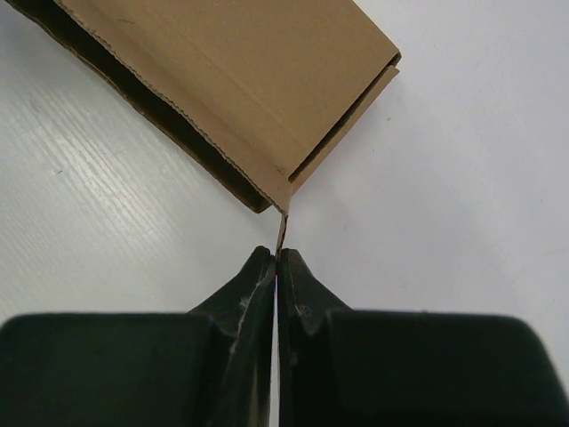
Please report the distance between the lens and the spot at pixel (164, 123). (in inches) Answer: About 8.0 inches.
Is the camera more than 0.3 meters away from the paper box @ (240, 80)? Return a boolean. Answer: False
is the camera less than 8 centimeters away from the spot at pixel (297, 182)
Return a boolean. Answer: False
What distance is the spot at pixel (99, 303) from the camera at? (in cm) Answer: About 23.0 centimeters.
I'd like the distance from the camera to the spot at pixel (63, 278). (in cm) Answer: About 22.4 centimeters.
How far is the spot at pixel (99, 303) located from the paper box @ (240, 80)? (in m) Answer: About 0.170 meters.
